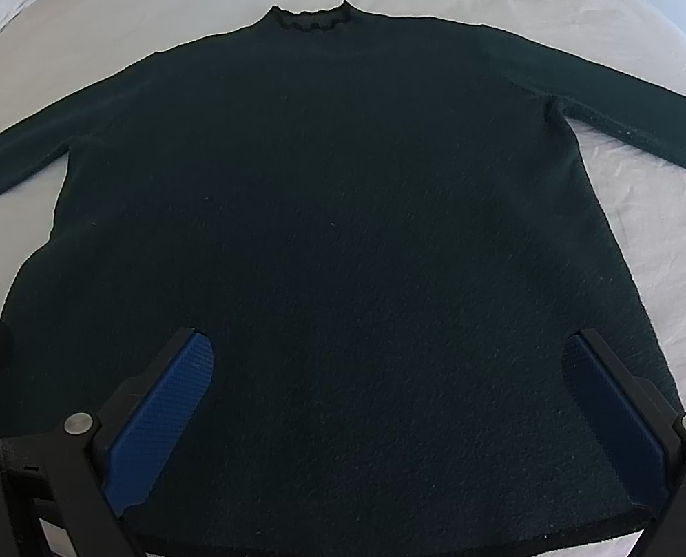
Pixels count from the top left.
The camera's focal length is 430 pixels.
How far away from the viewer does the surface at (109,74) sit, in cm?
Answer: 65.6cm from the camera.
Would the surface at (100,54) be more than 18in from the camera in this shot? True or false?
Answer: true
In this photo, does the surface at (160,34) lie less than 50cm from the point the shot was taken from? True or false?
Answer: false
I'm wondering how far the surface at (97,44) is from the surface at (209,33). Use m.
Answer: About 0.283m apart.
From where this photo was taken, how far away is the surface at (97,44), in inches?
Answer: Its depth is about 28.1in.
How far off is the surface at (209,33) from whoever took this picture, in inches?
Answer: Roughly 27.5in from the viewpoint.
